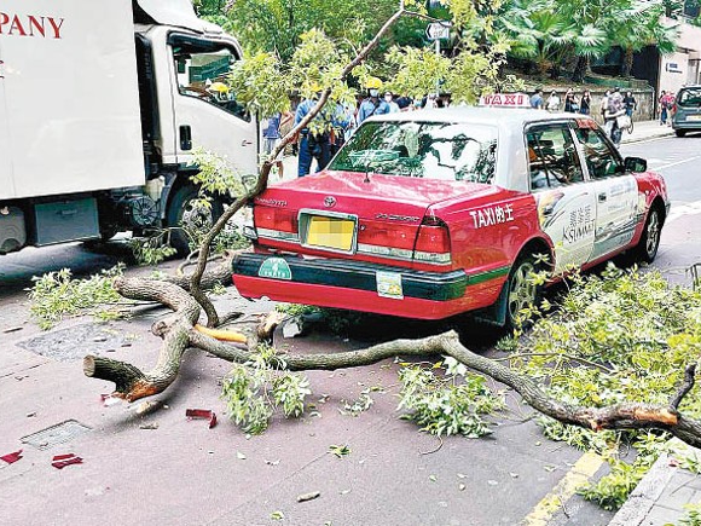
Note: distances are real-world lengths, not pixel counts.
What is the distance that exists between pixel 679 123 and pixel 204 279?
2785 cm

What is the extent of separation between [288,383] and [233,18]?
1873 cm

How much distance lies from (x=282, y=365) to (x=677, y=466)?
2405 millimetres

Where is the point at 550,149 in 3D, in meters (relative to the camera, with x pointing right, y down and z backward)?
(1.67, -0.95, -6.64)

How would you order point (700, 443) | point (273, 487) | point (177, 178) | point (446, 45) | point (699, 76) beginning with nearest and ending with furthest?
point (700, 443) < point (273, 487) < point (177, 178) < point (446, 45) < point (699, 76)

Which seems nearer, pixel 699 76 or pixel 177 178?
pixel 177 178

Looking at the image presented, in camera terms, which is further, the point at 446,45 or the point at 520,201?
the point at 446,45

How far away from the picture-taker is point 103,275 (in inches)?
340

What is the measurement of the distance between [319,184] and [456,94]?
2675mm

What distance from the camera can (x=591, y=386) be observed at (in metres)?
4.30

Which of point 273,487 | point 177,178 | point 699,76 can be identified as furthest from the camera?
point 699,76

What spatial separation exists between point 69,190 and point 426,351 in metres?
4.86

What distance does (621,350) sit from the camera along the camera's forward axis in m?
5.20

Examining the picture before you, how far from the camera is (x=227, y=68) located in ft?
33.0

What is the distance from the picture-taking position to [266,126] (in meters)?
16.9

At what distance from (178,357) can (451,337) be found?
1.79 m

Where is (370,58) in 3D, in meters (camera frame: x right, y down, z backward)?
(0.64, -6.50, -25.36)

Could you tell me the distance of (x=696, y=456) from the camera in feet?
12.5

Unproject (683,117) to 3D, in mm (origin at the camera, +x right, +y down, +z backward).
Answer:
(12889, -5614, -30795)

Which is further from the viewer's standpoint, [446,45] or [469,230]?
[446,45]

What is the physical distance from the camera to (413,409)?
4.89m

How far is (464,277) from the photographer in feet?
17.5

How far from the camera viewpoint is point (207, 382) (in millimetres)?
5402
